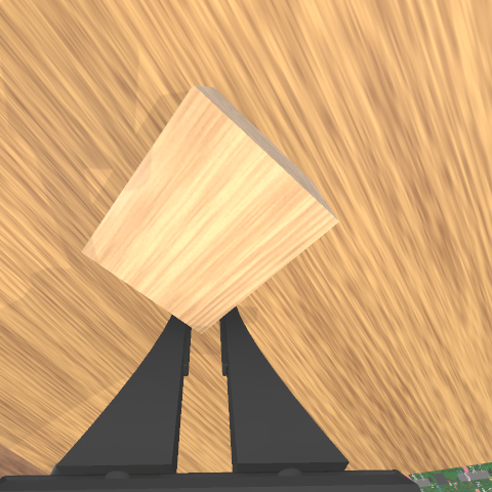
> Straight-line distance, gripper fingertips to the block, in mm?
55 millimeters
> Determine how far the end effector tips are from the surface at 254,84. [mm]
86 millimeters
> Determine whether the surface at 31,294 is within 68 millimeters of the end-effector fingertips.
no
